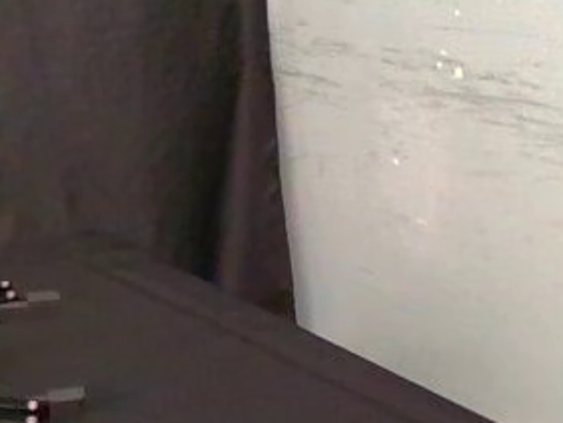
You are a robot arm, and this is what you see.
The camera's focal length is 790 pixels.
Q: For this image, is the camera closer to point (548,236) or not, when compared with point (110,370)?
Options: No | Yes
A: No
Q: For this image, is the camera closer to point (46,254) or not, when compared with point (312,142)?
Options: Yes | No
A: Yes
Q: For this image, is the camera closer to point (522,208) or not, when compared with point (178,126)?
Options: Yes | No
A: Yes
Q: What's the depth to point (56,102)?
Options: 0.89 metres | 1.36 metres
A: 0.89 metres
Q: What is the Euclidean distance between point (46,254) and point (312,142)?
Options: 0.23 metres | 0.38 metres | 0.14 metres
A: 0.38 metres
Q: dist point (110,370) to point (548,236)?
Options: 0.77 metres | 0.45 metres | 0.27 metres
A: 0.45 metres
